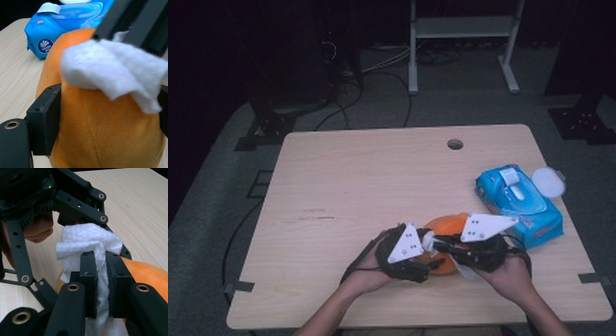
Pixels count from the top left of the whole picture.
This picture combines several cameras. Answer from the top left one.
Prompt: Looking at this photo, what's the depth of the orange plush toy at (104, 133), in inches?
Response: 2.8 inches

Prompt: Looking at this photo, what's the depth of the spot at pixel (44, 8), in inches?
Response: 12.0 inches

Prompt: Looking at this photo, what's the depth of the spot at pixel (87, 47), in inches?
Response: 2.4 inches

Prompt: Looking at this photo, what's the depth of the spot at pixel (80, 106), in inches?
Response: 2.9 inches

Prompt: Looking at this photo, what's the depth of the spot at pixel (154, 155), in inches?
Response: 3.1 inches

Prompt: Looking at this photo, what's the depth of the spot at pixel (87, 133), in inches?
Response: 2.9 inches

